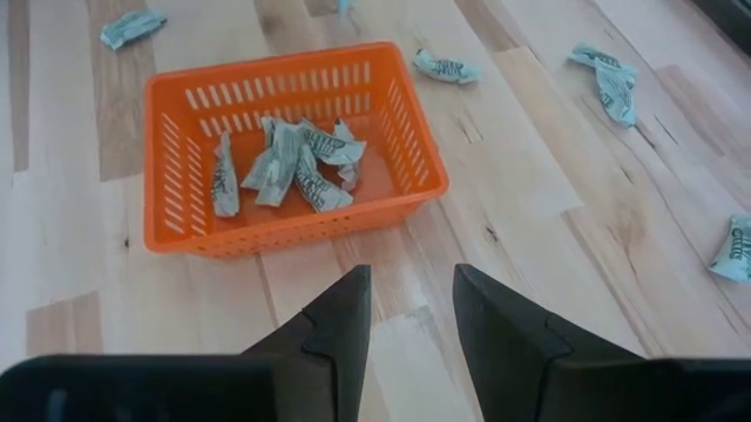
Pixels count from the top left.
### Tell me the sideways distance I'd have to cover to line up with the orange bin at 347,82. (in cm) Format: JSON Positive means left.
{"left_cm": 3.0}

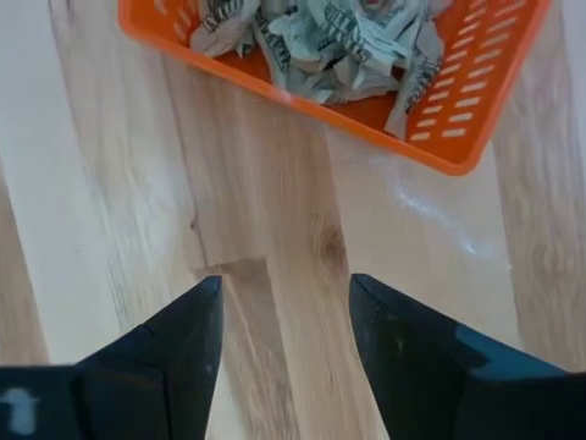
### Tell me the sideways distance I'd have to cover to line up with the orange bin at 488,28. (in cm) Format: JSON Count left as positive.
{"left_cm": -9.5}

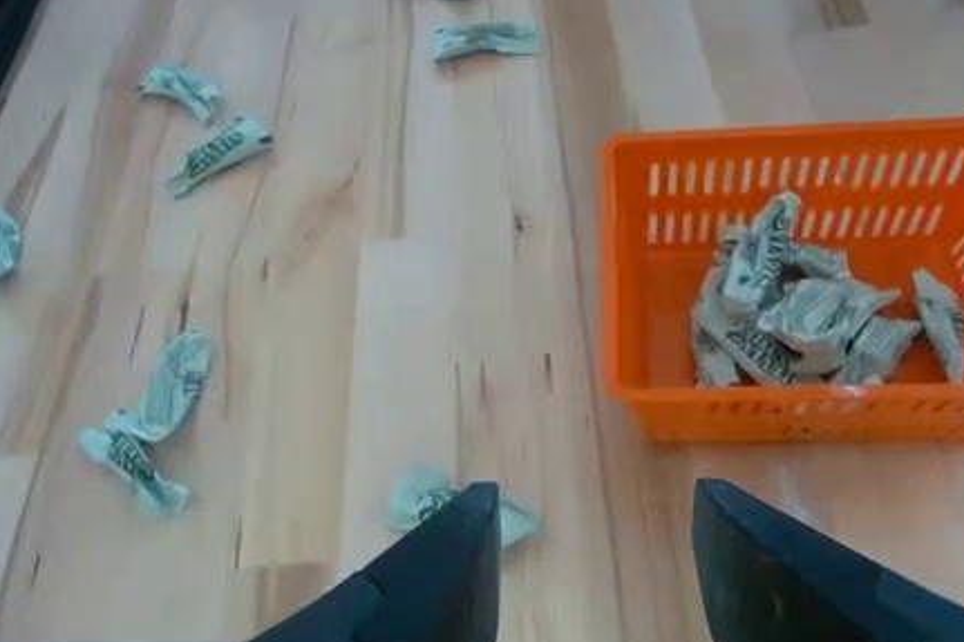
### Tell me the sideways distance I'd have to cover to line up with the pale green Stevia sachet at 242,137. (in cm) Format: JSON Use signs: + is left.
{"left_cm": 16.0}

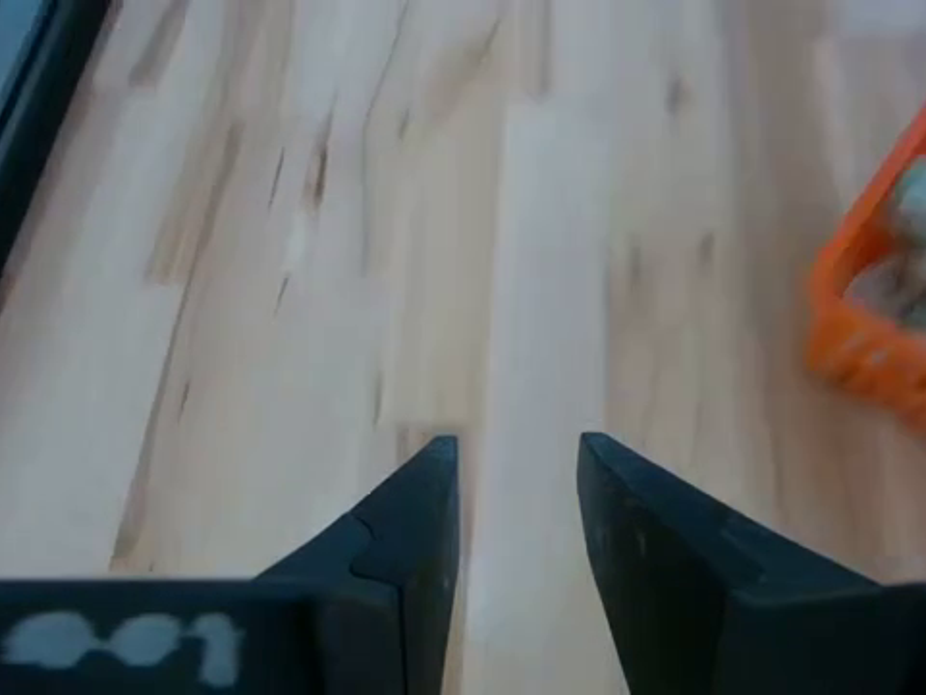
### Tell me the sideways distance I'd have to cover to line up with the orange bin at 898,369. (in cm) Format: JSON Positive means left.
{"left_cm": -10.7}

